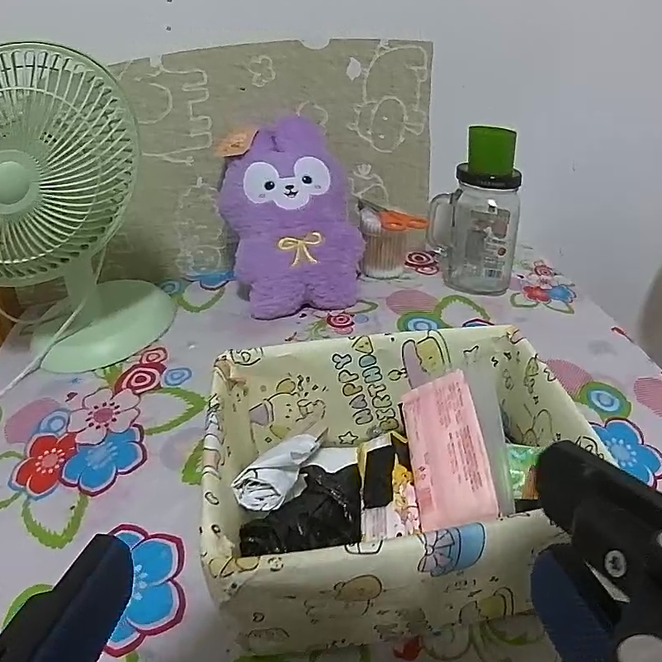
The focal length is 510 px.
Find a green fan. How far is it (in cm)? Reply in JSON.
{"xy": [22, 146], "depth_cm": 29.4}
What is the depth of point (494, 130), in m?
0.457
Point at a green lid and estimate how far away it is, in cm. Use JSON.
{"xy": [489, 143], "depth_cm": 45.3}
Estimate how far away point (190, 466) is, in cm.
36.3
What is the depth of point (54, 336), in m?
0.464
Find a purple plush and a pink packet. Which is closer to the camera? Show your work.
Purple plush: at (283, 195), depth ≈ 48.3 cm
Pink packet: at (448, 452), depth ≈ 24.6 cm
Depths: 24.6 < 48.3
Closer: pink packet
